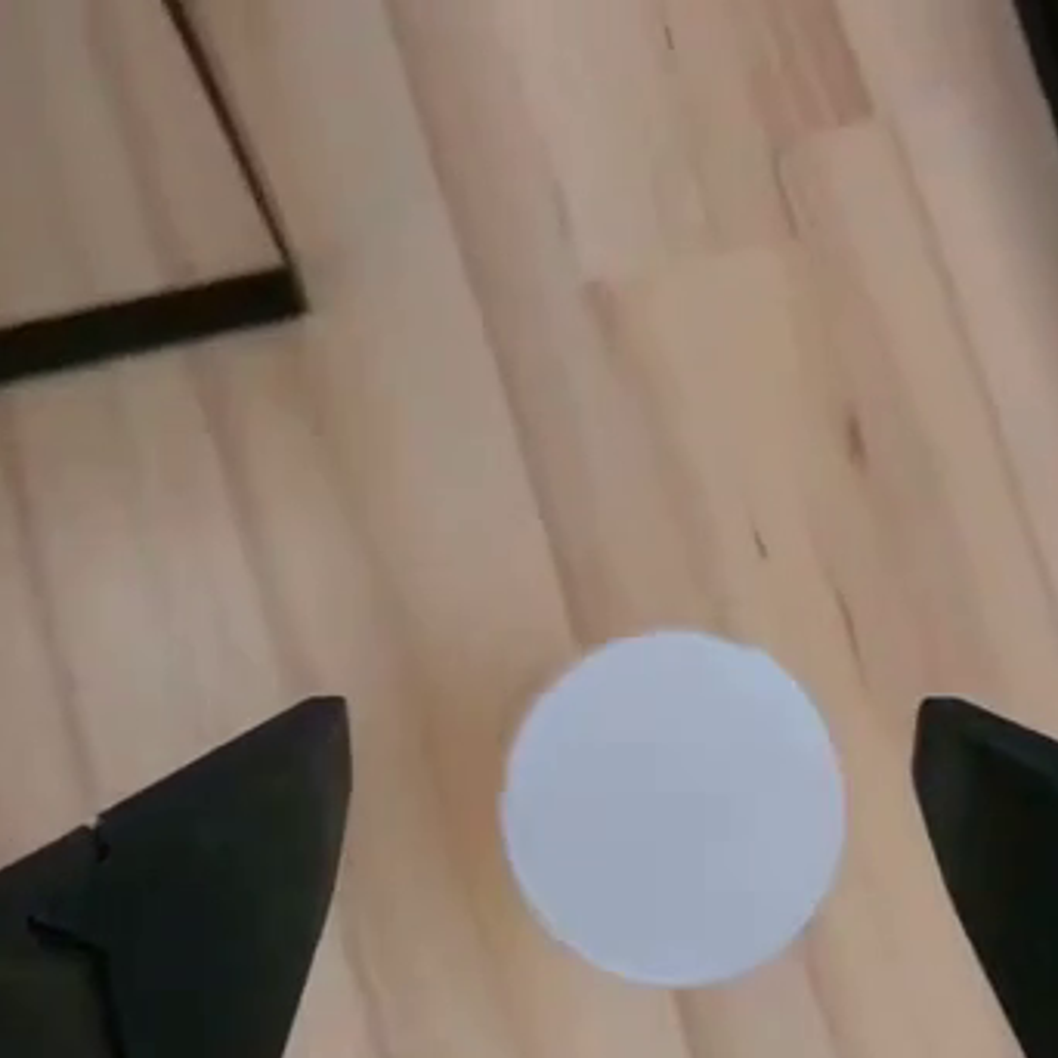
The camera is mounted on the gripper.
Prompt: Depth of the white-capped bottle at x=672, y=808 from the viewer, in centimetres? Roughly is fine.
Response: About 13 cm.

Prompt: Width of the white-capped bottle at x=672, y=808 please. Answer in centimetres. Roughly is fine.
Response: About 5 cm.

